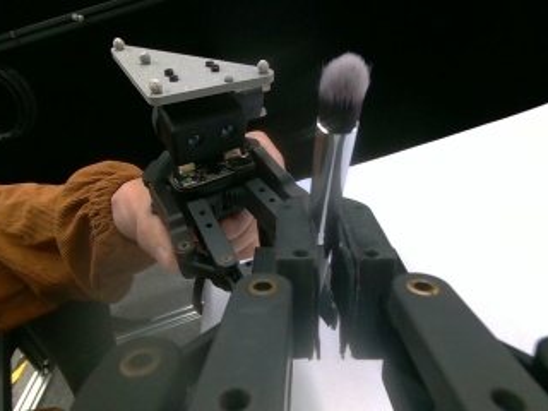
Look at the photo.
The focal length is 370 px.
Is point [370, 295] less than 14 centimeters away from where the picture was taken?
yes
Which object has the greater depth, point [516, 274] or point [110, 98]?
point [110, 98]
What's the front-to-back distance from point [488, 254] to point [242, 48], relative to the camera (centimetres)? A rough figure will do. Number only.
71
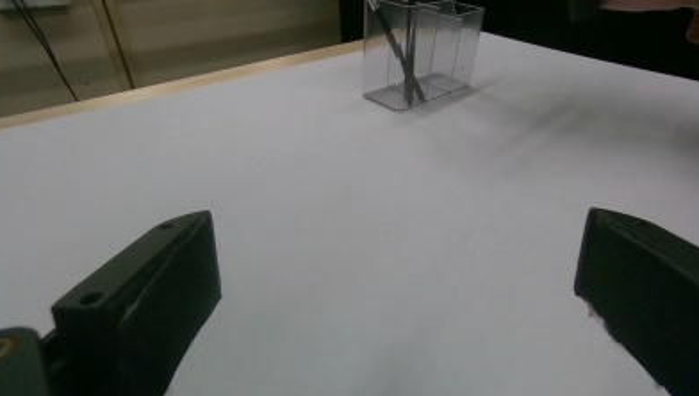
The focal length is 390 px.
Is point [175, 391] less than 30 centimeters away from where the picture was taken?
yes
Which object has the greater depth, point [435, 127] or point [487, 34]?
point [487, 34]
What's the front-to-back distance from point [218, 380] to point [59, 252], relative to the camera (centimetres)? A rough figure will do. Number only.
6
